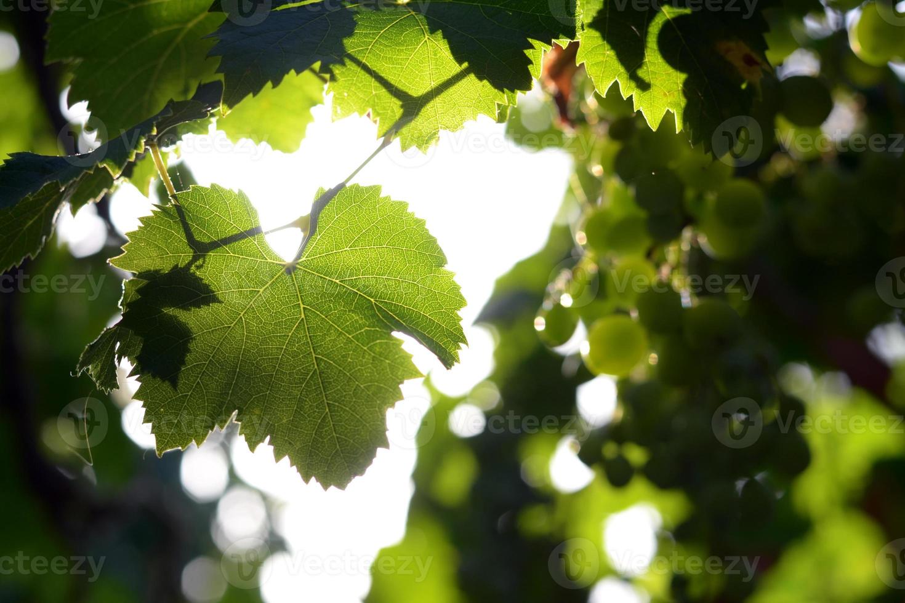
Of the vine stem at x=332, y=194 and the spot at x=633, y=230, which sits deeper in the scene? Probably the spot at x=633, y=230.
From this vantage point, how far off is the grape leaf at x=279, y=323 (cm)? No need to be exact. The grape leaf at x=279, y=323 sits about 30 cm away.
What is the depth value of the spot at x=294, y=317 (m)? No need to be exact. Maybe 0.30 m.
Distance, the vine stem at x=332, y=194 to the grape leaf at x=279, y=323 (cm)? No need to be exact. approx 4 cm
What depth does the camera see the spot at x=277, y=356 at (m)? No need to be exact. Approximately 0.29 m.
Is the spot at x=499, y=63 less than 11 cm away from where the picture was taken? no
